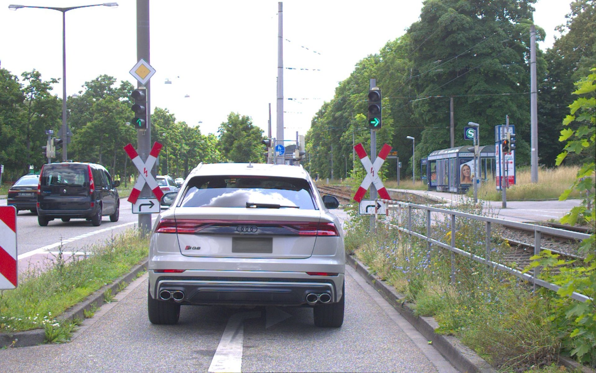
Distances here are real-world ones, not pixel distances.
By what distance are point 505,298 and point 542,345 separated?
54 cm

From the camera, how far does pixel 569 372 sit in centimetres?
721

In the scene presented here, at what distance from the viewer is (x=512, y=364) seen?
25.1ft

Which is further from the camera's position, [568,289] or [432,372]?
[432,372]

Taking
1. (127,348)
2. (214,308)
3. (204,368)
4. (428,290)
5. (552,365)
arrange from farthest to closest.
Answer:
(428,290), (214,308), (127,348), (204,368), (552,365)

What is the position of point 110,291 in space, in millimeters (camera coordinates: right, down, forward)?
(-2246, 1306, 12894)

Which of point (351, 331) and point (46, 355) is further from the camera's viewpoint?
point (351, 331)

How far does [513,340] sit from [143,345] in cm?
357

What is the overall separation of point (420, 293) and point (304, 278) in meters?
2.55

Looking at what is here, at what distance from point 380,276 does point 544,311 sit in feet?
25.0

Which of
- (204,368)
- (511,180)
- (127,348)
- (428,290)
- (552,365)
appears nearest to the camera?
(552,365)

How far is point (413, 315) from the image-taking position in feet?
38.0

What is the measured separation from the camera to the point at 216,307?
33.1ft

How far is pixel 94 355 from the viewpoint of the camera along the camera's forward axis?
8.98 m

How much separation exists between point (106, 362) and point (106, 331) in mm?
1616

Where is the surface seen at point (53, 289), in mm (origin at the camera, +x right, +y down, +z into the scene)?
(-2705, 1183, 11857)

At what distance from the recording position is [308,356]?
9.19 metres

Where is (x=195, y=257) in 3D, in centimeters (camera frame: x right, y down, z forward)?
(-94, 69, 994)

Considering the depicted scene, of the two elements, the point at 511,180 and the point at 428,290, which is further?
the point at 511,180

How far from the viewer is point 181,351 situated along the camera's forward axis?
9.25 meters

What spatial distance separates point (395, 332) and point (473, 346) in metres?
2.85

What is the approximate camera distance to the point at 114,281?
13.7 metres

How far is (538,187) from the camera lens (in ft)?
170
